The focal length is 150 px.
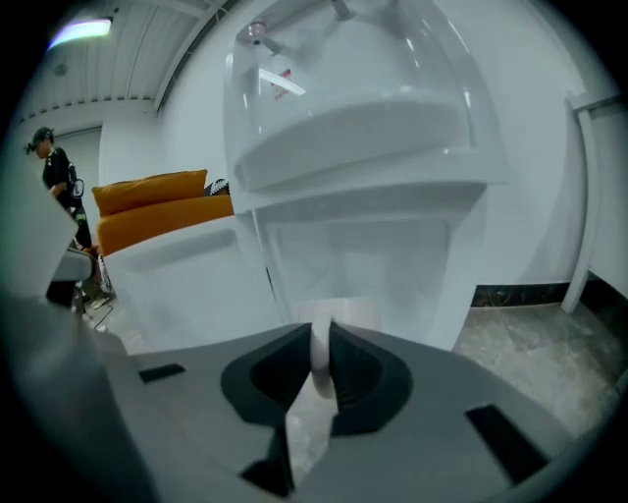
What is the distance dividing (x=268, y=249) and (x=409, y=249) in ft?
0.65

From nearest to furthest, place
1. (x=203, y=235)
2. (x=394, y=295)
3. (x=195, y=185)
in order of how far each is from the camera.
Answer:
1. (x=394, y=295)
2. (x=203, y=235)
3. (x=195, y=185)

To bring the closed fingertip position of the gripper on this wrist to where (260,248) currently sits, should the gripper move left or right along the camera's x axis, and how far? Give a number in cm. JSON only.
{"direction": "left", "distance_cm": 8.4}

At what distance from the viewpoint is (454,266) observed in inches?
4.57

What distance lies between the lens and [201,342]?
0.22 meters

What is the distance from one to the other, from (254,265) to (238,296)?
6.8 cm

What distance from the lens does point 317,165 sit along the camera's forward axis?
10.1 centimetres

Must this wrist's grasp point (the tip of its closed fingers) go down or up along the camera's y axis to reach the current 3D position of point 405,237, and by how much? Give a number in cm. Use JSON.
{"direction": "up", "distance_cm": 6.7}

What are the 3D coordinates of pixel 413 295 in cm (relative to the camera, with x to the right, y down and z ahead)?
(11.2, 5.2, 15.2)

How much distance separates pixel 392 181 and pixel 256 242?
0.660 ft

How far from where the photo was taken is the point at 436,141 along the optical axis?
63 millimetres

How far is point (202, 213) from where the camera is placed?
0.60 meters

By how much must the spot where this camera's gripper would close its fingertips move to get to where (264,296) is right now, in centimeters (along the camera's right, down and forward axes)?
(-8.9, 2.9, 14.7)

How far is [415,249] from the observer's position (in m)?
0.14

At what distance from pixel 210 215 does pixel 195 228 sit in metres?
0.59

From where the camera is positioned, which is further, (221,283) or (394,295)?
(221,283)

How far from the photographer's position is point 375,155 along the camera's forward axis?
82mm

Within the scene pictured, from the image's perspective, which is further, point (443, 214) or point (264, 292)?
point (264, 292)

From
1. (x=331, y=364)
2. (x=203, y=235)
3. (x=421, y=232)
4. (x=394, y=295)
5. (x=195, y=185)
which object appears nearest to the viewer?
(x=331, y=364)

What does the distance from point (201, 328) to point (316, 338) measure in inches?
10.51

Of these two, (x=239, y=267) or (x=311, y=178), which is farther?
(x=239, y=267)

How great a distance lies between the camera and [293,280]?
0.25m

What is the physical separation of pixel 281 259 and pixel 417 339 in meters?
0.24

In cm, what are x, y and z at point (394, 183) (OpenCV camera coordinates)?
(5.3, -4.6, 9.0)

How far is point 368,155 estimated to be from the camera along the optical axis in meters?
0.08

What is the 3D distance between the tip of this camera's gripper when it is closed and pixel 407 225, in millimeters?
125

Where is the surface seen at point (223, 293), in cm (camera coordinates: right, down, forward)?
(-16.6, 7.5, 23.1)
